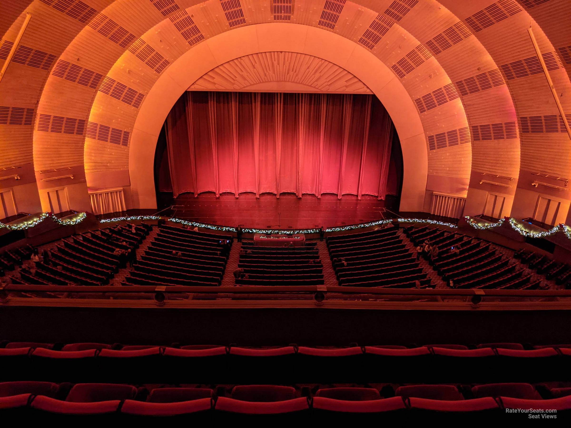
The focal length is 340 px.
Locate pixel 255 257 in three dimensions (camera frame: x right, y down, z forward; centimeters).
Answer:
(-104, 152, 1198)

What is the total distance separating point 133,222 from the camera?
1495 cm

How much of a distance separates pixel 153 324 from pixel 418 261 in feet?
33.0

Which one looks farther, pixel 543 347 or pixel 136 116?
pixel 136 116

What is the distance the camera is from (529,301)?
12.6 feet

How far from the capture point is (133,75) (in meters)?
15.2

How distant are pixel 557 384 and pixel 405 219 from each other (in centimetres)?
1229

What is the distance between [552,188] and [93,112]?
61.8 feet

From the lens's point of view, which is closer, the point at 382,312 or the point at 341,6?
the point at 382,312

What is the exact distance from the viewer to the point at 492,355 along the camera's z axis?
352 centimetres

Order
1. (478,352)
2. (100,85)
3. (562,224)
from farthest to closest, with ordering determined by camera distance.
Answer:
(100,85), (562,224), (478,352)

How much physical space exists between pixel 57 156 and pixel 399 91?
50.5 ft

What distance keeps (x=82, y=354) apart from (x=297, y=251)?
961 centimetres

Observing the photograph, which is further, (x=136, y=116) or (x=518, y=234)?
(x=136, y=116)

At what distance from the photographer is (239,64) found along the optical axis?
51.8ft

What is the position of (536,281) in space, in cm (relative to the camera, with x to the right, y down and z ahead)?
(682, 183, 927)

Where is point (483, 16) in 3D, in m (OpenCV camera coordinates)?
(6.30, -6.29, 10.84)

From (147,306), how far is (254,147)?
54.0 feet

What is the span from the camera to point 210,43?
14898 millimetres

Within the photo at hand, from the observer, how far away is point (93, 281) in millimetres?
9344

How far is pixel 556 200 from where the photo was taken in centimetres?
1234

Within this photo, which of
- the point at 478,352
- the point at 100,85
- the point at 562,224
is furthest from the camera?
the point at 100,85

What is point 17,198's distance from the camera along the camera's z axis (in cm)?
1302
